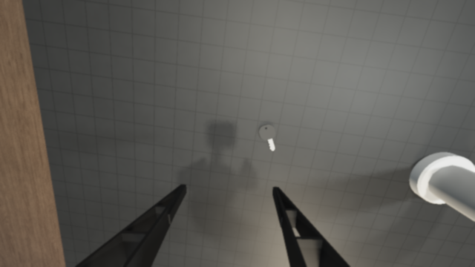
> For the fingers to point straight at the point at <148, 109>, how much horizontal and vertical travel is needed?
Translate 157 millimetres to the left and 32 millimetres up.
> For the fingers to point straight at the point at <228, 76>, how much horizontal and vertical travel is needed?
Translate 14 millimetres to the left and 87 millimetres up.
> For the fingers to point straight at the point at <162, 10>, how much horizontal and vertical travel is needed?
Translate 114 millimetres to the left and 185 millimetres up.
